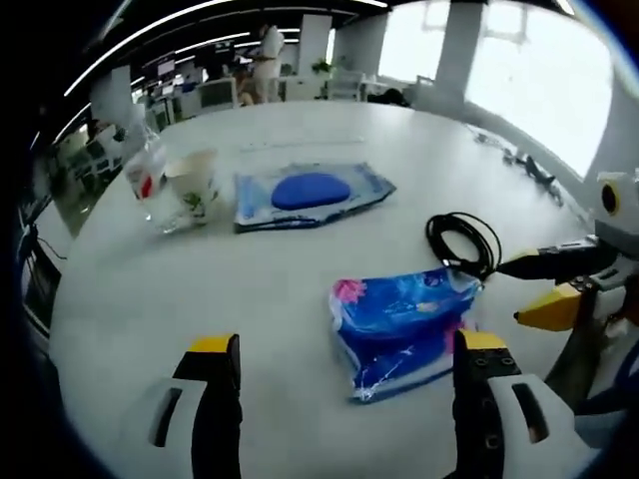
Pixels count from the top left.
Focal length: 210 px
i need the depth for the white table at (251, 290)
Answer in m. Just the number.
0.185
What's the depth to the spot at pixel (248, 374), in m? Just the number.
0.133
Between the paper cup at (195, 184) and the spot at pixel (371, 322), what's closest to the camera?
spot at pixel (371, 322)
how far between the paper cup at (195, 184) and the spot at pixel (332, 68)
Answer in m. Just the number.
3.664
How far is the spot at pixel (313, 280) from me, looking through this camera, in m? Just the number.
0.200
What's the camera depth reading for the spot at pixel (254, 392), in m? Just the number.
0.124
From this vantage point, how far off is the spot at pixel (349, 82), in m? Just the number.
2.496
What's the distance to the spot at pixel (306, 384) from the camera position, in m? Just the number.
0.135
